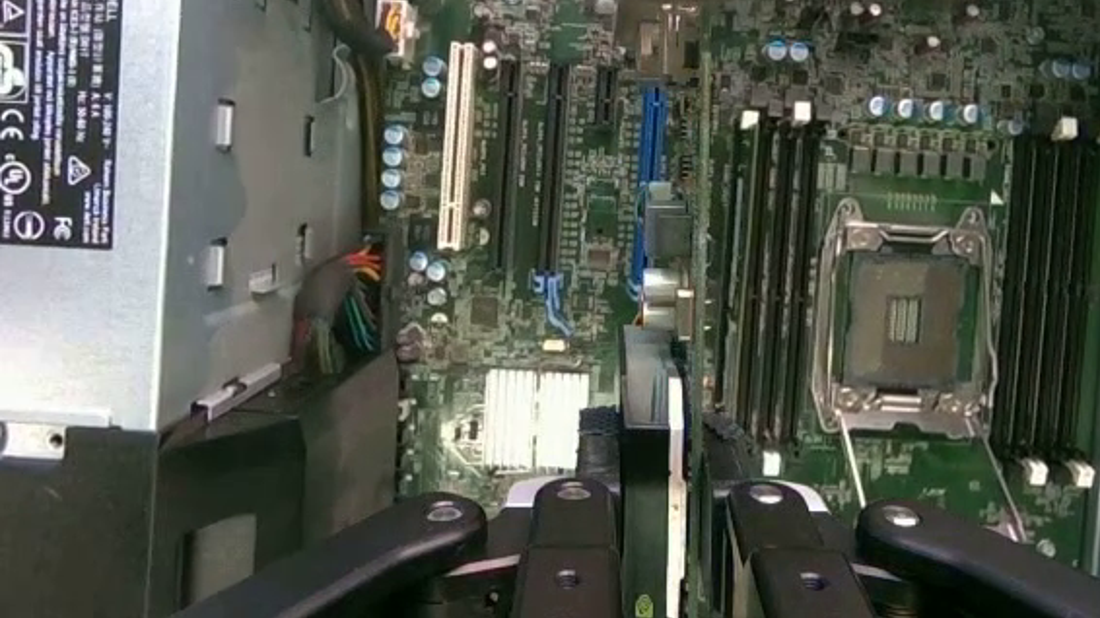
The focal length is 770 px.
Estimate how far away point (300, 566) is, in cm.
8.4
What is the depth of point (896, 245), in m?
0.33
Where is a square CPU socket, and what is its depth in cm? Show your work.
Pixel: (904, 317)
Edges: (904, 390), (913, 256)
Size in pixels = √((913 - 904)² + (390 - 256)²) = 134 px
True size ≈ 5.9 cm
Distance from the camera = focal length · true size / size in pixels = 770 · 5.9 / 134 = 33.9 cm
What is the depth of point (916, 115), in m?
0.33
